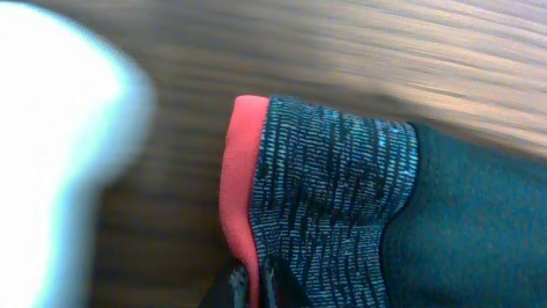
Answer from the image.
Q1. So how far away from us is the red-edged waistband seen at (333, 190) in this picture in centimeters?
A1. 10.5

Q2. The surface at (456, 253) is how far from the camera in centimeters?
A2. 11.6

